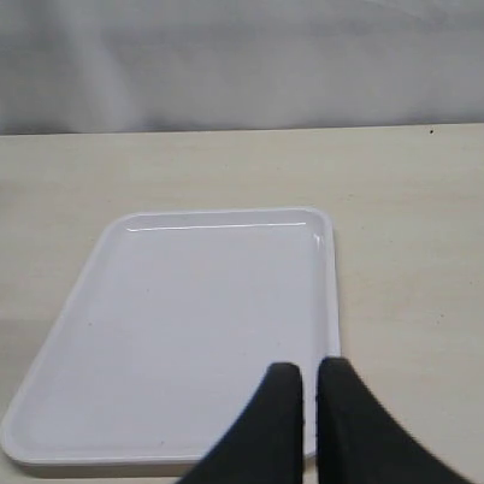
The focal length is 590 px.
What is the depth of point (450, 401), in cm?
35.0
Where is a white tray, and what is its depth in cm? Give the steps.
Pixel: (186, 301)
Edge pixels: (46, 342), (337, 332)
Size in the image = sqrt((337 - 46)^2 + (342 - 332)^2) = 291 px
Real size: about 19.3 cm
Depth = focal length * real size / size in the image = 590 * 19.3 / 291 = 39.1 cm
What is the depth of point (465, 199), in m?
0.544
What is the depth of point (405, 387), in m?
0.361
